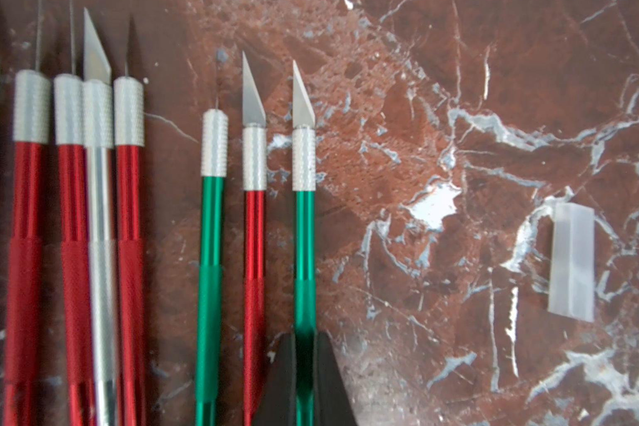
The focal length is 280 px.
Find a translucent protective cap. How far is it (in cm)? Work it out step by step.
Position in the image: (570, 302)
Edges: (551, 261), (594, 263)
Span in the image = sqrt((594 - 551)^2 + (263 - 261)^2) = 43 px
True span ≈ 1.6 cm
Depth = focal length * true span / span in the image = 280 * 1.6 / 43 = 10.4 cm
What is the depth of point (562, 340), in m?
0.11
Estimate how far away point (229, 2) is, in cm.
10.2
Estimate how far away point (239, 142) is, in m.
0.10
